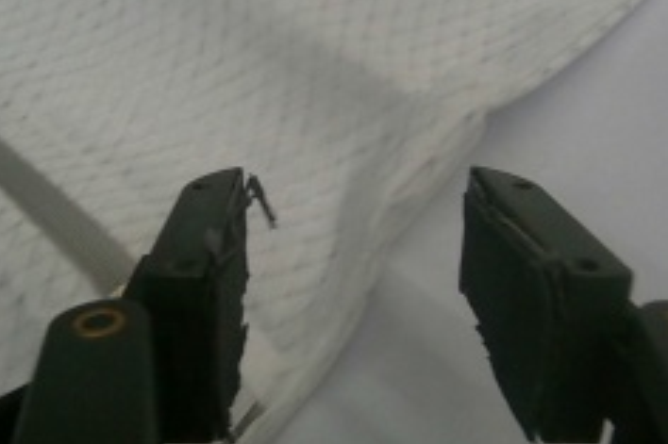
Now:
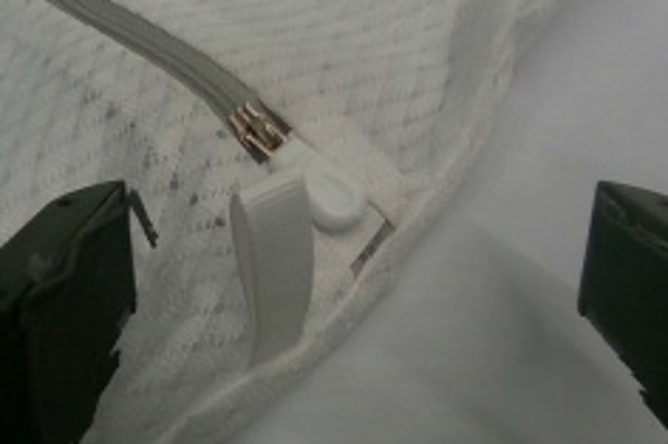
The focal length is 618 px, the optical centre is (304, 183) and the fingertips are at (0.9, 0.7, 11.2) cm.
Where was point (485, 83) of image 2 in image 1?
[358, 268]
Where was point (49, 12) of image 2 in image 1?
out of view
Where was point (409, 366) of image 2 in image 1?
out of view
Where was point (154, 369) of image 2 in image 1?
out of view
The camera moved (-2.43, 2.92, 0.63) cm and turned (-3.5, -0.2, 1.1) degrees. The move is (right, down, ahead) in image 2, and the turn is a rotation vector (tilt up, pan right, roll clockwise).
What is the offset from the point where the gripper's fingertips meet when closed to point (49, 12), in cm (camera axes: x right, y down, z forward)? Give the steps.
Same point in image 1: out of view, so can't triangulate
Estimated depth ≈ 15.0 cm
Right of the camera = (x - centre x) × depth / focal length = (49 - 304) × 15.0 / 618 = -6.2 cm
Down from the camera = (y - centre y) × depth / focal length = (12 - 183) × 15.0 / 618 = -4.2 cm
Offset = (right, down, depth) - fingertips = (-6.2, -4.2, 15.0) - (0.9, 0.7, 11.2) = (-7.1, -4.9, 3.8) cm
Between the fingers? no
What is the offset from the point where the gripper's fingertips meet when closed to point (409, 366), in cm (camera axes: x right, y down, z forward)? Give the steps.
Same point in image 1: out of view, so can't triangulate
Estimated depth ≈ 12.2 cm
Right of the camera = (x - centre x) × depth / focal length = (409 - 304) × 12.2 / 618 = 2.1 cm
Down from the camera = (y - centre y) × depth / focal length = (366 - 183) × 12.2 / 618 = 3.6 cm
Offset = (right, down, depth) - fingertips = (2.1, 3.6, 12.2) - (0.9, 0.7, 11.2) = (1.2, 2.9, 1.0) cm
Between the fingers? no
